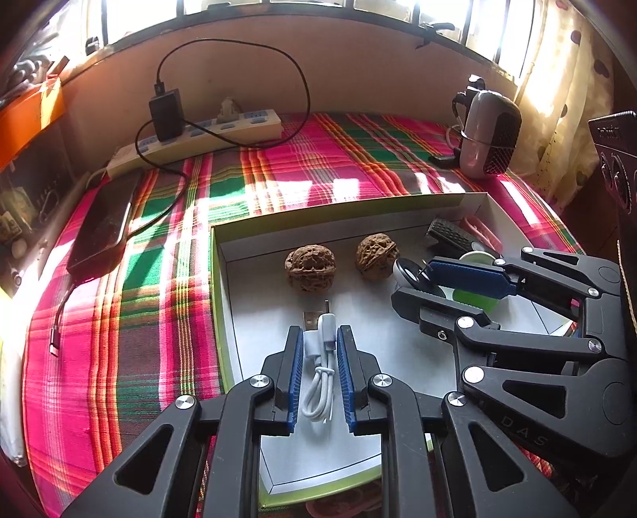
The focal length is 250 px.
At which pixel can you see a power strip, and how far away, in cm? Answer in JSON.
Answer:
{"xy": [198, 135], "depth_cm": 25.5}

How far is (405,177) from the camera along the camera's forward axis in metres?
0.248

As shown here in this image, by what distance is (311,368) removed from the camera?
0.406 feet

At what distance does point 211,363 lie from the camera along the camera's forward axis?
0.123m

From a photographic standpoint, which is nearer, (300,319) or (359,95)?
(300,319)

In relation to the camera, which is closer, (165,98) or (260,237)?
(260,237)

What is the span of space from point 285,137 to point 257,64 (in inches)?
6.30

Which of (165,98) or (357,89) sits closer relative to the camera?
(165,98)

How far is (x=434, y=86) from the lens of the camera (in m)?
0.369

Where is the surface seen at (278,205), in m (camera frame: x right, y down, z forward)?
(-0.034, -0.055, 0.201)

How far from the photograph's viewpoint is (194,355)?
0.125 meters

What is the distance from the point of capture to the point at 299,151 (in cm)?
27.5

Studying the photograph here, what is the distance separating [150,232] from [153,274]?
0.052 metres

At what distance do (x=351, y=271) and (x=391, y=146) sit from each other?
243 mm

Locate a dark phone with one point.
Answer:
(104, 227)

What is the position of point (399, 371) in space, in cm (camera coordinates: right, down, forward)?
(4.6, 5.7, 12.6)

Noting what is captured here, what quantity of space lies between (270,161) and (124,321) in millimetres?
217

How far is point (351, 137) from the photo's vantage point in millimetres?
315

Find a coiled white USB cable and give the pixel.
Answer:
(320, 370)

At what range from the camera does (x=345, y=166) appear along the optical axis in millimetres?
255
